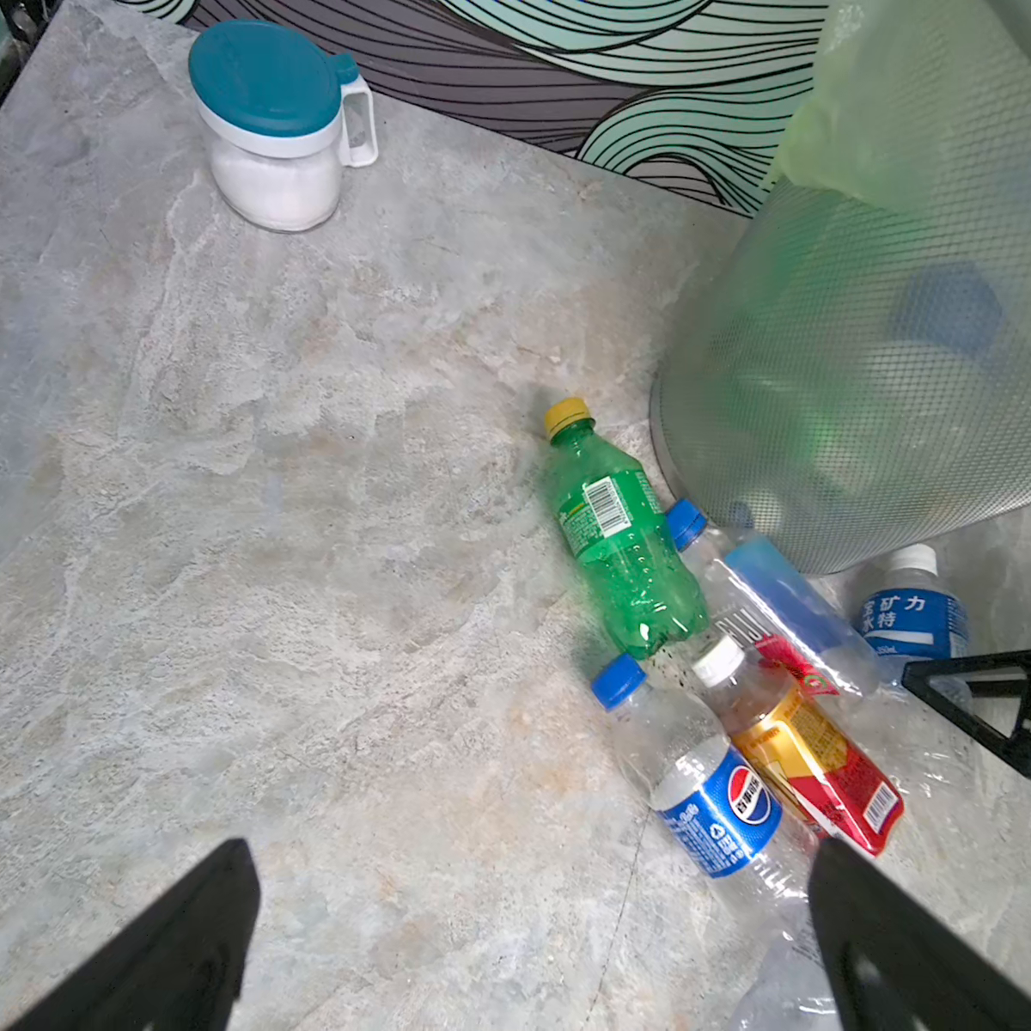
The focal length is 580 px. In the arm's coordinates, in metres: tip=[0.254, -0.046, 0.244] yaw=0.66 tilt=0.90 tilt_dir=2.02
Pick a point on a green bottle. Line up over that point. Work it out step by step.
Green bottle: pixel (600, 491)
Where the gripper would land: (410, 820)
Error right in the image: about 0.093 m
Error up in the image: about 0.165 m
Image right, in the arm's axes = (cos(yaw), sin(yaw)) = (cos(0.66), sin(0.66)) = (0.790, 0.613)
Image up, in the arm's axes = (-sin(yaw), cos(yaw)) = (-0.613, 0.790)
Move = error right * image right + error up * image up = 0.093 * (0.790, 0.613) + 0.165 * (-0.613, 0.790) = (-0.028, 0.187) m
New position = tip + move = (0.254, -0.046) + (-0.028, 0.187) = (0.226, 0.141) m
Distance to move = sqrt((-0.028)^2 + 0.187^2) = 0.189 m
Lined up already (within 0.02 m)? 0.189 >= 0.02, so no
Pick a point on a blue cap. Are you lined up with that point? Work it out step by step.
Blue cap: pixel (623, 674)
Where the gripper would land: (410, 820)
Error right in the image: about 0.110 m
Error up in the image: about 0.069 m
Image right, in the arm's axes = (cos(yaw), sin(yaw)) = (cos(0.66), sin(0.66)) = (0.790, 0.613)
Image up, in the arm's axes = (-sin(yaw), cos(yaw)) = (-0.613, 0.790)
Move = error right * image right + error up * image up = 0.110 * (0.790, 0.613) + 0.069 * (-0.613, 0.790) = (0.045, 0.122) m
New position = tip + move = (0.254, -0.046) + (0.045, 0.122) = (0.299, 0.076) m
Distance to move = sqrt(0.045^2 + 0.122^2) = 0.130 m
Lined up (within 0.02 m)? 0.130 >= 0.02, so no
